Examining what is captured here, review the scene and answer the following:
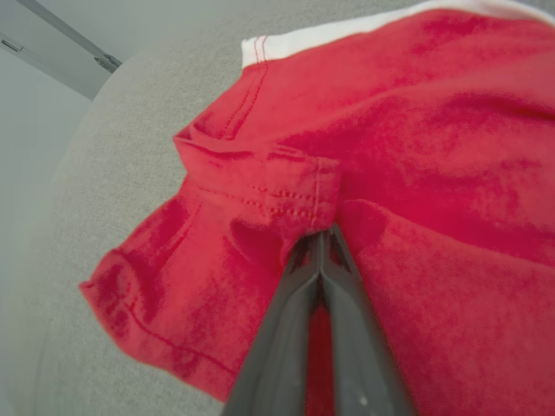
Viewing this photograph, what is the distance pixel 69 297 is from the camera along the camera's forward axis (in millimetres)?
257

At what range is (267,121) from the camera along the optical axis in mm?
135

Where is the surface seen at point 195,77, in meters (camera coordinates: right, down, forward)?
(-0.078, -0.125, 0.279)

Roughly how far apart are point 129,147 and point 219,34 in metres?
0.147

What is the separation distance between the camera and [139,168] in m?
0.264

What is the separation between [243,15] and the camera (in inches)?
11.71

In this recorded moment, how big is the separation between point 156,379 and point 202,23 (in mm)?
366

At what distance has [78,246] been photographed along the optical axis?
0.908 ft

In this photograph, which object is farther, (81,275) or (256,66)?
(81,275)

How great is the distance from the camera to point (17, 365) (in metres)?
0.291

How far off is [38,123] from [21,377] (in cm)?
72.1

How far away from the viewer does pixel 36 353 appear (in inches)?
10.61

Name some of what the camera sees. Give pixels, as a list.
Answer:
- red garment (430, 145)

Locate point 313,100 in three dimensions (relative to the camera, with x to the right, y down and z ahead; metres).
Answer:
(0.016, -0.049, 0.129)

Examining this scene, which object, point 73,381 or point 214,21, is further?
point 214,21

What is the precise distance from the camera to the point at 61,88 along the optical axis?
79.8 cm

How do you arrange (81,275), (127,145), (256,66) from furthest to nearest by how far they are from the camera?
(127,145), (81,275), (256,66)

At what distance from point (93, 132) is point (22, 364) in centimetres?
26.5
